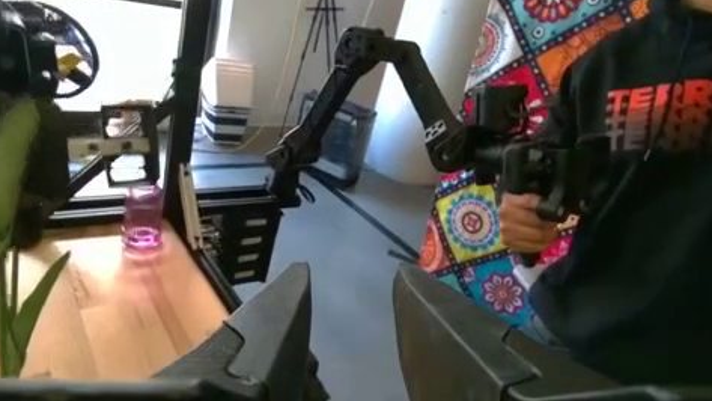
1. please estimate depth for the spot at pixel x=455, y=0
Roughly 326.7 centimetres
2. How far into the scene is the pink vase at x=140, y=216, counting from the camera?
Roughly 76.4 centimetres
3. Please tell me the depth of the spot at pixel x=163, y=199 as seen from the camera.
Roughly 84.1 centimetres
